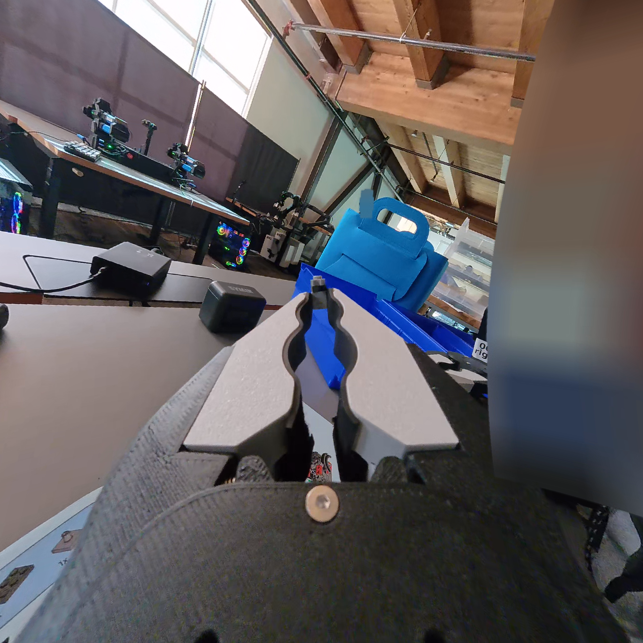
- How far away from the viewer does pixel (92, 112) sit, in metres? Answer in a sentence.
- Pixel (92, 112) has a depth from the camera of 1.812 m.
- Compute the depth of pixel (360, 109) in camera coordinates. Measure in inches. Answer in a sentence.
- Along the camera's viewing axis, pixel (360, 109) is 165.8 in out.
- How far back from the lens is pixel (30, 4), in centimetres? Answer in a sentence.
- The range from the camera to pixel (30, 4) is 196.8 cm.
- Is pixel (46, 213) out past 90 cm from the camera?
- Yes.
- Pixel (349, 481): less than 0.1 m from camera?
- No.
